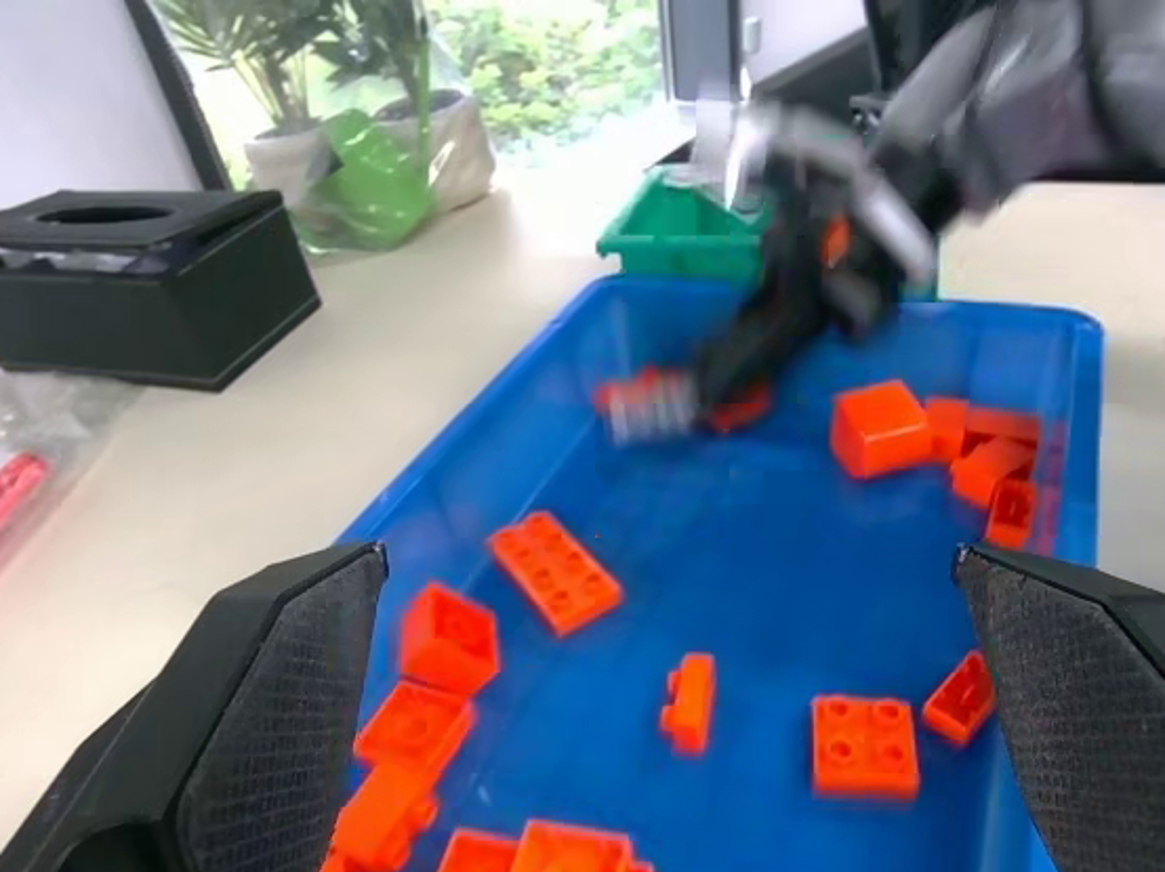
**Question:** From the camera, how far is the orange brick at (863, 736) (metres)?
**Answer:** approximately 0.246 m

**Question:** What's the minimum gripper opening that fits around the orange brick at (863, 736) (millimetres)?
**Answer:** approximately 28 mm

